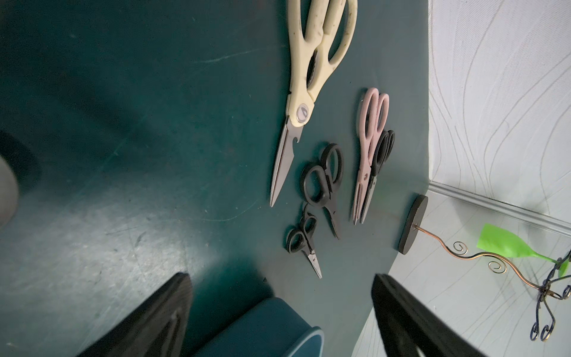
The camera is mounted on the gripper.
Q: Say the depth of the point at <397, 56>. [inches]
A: 11.2 in
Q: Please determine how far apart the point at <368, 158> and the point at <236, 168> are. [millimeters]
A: 224 mm
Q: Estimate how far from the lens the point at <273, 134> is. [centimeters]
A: 17.2 cm
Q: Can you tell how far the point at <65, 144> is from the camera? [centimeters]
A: 9.1 cm
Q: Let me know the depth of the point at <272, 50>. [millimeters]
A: 147 mm
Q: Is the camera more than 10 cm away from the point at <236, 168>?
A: yes
